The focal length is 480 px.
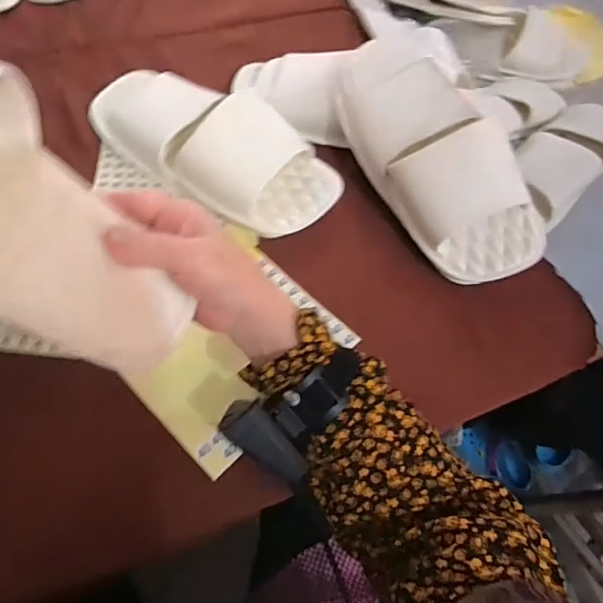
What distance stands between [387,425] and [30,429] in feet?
1.40

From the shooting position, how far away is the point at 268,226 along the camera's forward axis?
0.46 m

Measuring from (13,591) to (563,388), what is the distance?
928 mm

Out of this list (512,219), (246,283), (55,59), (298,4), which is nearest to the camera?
(246,283)

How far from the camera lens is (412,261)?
0.48m

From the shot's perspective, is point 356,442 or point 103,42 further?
point 103,42

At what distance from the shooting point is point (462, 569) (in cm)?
29.9

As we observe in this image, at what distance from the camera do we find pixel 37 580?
0.55 m

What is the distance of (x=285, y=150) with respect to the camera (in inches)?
18.43

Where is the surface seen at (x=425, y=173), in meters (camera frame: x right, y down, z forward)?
(0.115, -0.119, 0.450)

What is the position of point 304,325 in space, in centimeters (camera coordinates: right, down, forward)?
(0.2, 1.7, 34.1)

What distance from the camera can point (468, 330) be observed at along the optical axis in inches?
18.21

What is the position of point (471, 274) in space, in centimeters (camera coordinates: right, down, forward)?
(16.1, -2.5, 45.8)

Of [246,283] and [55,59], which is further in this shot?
[55,59]

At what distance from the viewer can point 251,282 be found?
319 millimetres

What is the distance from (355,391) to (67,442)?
413 millimetres

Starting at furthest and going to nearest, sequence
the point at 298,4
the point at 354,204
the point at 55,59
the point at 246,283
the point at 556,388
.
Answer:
the point at 556,388 → the point at 298,4 → the point at 55,59 → the point at 354,204 → the point at 246,283

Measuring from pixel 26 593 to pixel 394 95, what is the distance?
0.67 metres

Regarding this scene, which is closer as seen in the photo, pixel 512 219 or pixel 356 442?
pixel 356 442

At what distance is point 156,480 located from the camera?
64.3 cm

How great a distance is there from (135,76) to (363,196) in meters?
0.29

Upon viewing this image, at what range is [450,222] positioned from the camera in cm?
46.2

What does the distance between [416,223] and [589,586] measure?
1.02 m
